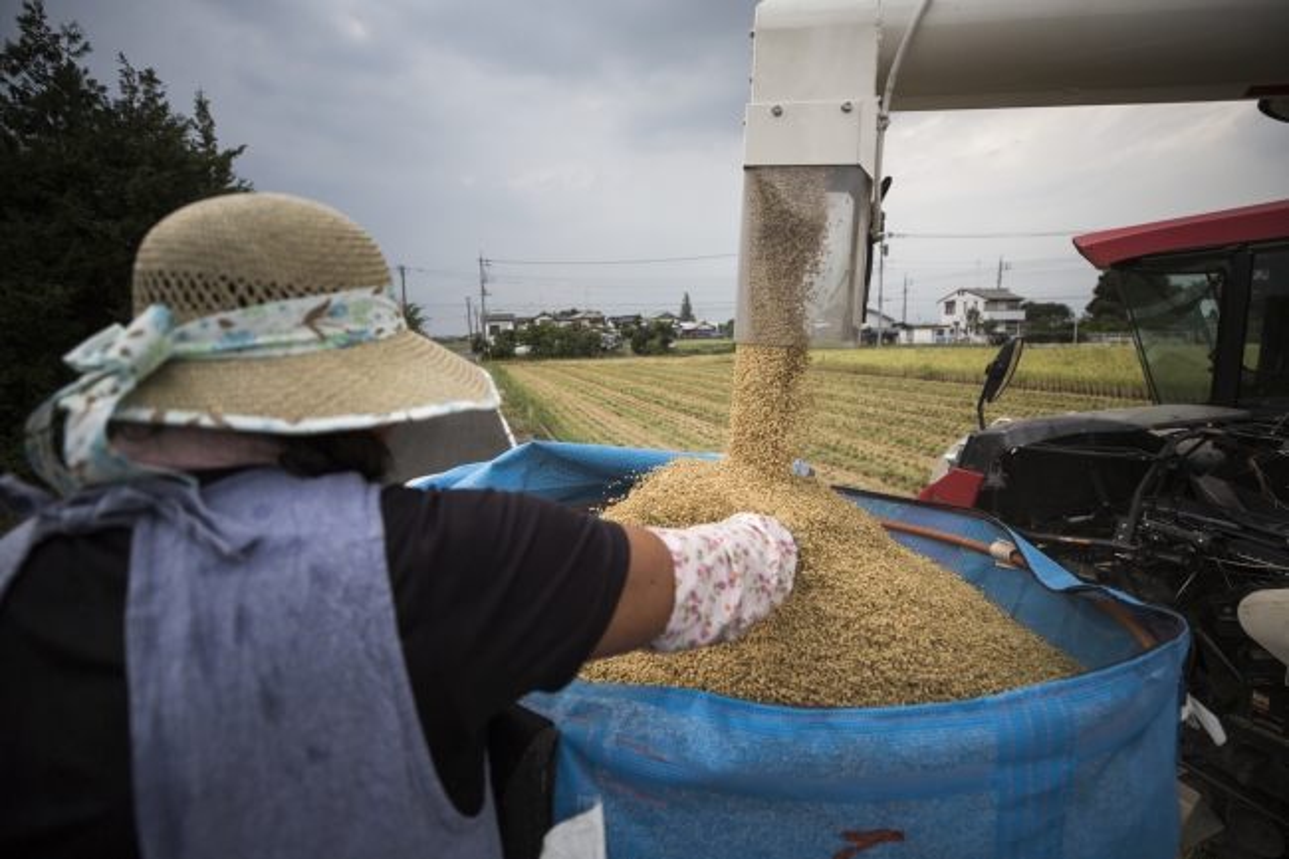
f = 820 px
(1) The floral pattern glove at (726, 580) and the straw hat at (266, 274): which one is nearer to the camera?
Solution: straw hat
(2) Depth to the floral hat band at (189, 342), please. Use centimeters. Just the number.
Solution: 69.5
